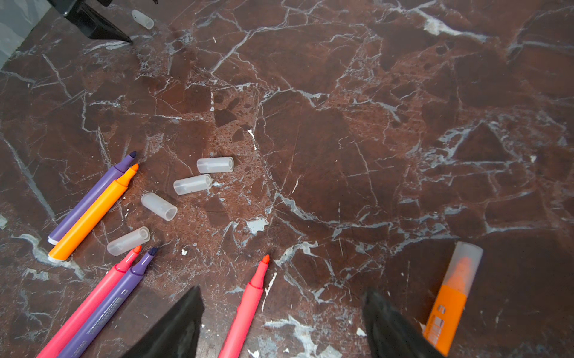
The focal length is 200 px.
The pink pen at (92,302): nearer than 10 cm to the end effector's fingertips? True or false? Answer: False
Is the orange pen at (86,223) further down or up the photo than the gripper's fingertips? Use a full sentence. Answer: The orange pen at (86,223) is further up in the photo.
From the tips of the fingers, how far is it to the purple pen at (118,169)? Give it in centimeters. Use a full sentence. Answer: The separation between the fingertips and the purple pen at (118,169) measures 24.1 cm.
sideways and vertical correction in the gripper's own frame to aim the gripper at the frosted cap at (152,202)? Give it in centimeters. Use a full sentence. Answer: The sideways and vertical offset from the gripper's axis to the frosted cap at (152,202) is 13.0 cm left and 2.6 cm down.
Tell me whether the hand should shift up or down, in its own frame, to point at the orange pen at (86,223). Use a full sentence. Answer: To aim directly at the orange pen at (86,223), the end effector must shift, in its own frame, down.
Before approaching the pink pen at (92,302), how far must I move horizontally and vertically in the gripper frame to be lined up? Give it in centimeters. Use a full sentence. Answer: To center the pink pen at (92,302) on the tool axis, the gripper moves 17.4 cm left and 9.4 cm down.
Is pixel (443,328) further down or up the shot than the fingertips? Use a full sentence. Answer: In the shot, pixel (443,328) appears further down.
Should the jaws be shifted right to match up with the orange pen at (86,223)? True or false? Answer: False
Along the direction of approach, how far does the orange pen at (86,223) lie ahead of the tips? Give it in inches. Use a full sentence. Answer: Along where the gripper points, the separation between its tips and the orange pen at (86,223) is 4.6 in.
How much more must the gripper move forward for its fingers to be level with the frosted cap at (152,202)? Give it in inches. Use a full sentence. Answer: The forward offset of the frosted cap at (152,202) from the gripper's fingertips along the gripper's pointing direction is 4.7 in.
